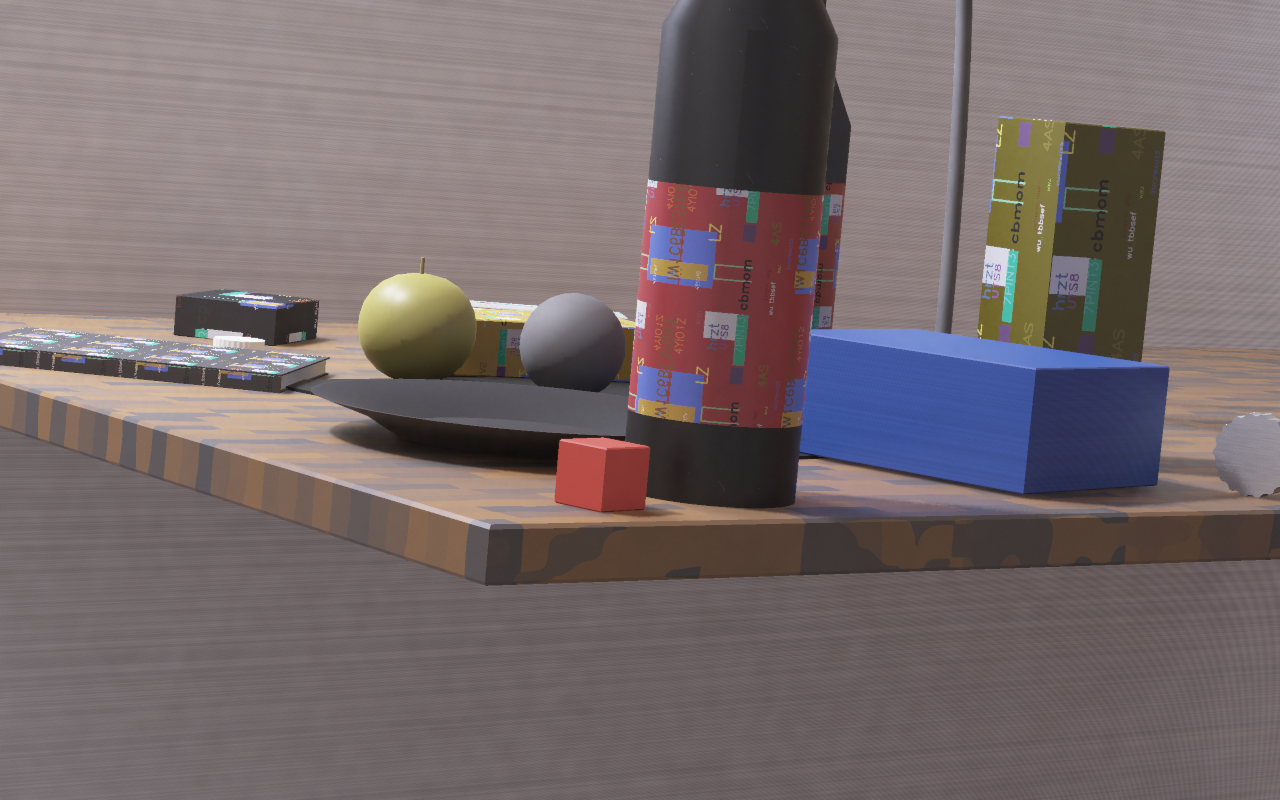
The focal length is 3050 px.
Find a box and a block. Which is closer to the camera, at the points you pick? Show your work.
Box: pixel (1071, 236), depth: about 179.9 cm
Block: pixel (602, 474), depth: about 143.5 cm
Compare the depths: 143.5 < 179.9
Answer: block
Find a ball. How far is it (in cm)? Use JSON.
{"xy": [572, 343], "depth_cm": 188.4}
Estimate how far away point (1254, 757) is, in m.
3.07
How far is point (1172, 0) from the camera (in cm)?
285.7
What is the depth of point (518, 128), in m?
2.43
